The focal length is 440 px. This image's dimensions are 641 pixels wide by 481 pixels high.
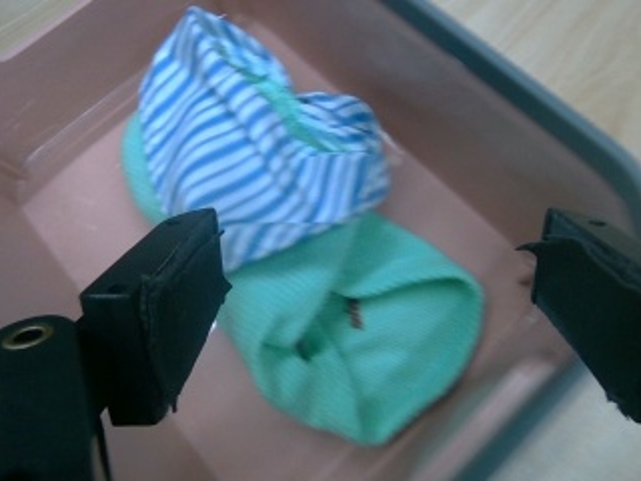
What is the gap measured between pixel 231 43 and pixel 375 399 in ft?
0.600

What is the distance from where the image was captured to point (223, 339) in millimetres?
219

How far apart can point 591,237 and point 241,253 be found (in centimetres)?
13.0

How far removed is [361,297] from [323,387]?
45 millimetres

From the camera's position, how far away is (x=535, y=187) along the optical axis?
0.565 feet

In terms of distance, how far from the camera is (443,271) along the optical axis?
0.656 ft

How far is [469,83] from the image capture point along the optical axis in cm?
16.5

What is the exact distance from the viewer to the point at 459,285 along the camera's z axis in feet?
0.658

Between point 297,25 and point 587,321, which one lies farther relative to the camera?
point 297,25

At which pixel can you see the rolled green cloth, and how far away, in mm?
(365, 331), 203 mm

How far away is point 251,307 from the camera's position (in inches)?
7.05

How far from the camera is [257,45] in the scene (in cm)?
21.8

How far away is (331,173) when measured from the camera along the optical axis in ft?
0.605

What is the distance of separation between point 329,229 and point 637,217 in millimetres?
111

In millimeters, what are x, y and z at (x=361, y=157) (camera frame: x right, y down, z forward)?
(18, -36, 185)

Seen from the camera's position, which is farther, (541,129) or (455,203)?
(455,203)

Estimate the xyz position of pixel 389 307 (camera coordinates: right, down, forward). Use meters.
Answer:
(0.033, 0.032, 0.205)

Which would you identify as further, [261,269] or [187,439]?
[187,439]
